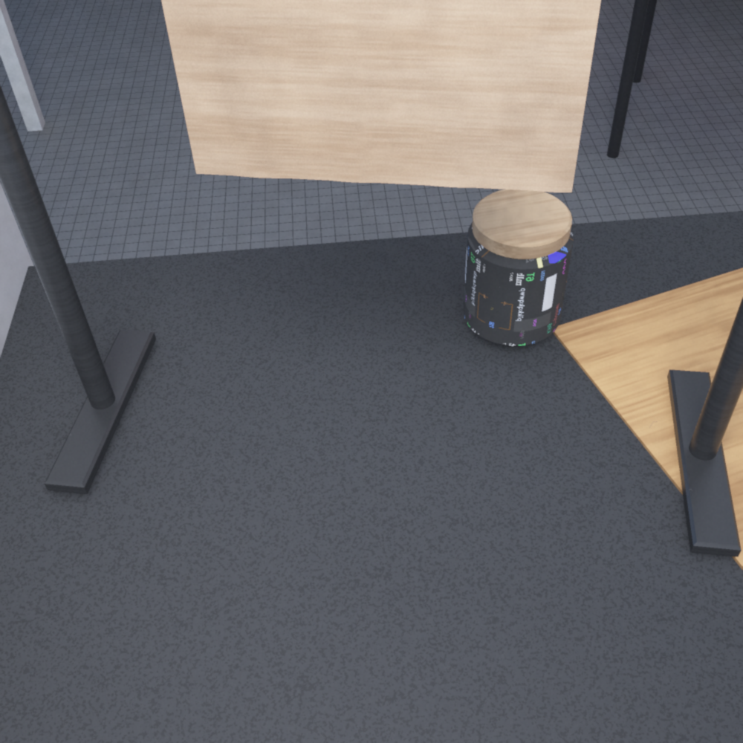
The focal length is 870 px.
- Tell me how far into the scene the jar at (517, 266) sits, measured from the camera.
- 64.6 centimetres
- closer to camera: the spot at (597, 73) or the spot at (452, 492)?
- the spot at (452, 492)
- Of the spot at (288, 81) and the spot at (594, 180), which has the smaller depth?
- the spot at (288, 81)
- distance from camera to the spot at (133, 153)?
- 215.6 centimetres
- So how far away from us is the spot at (717, 687) in this picture?
- 51.1 centimetres
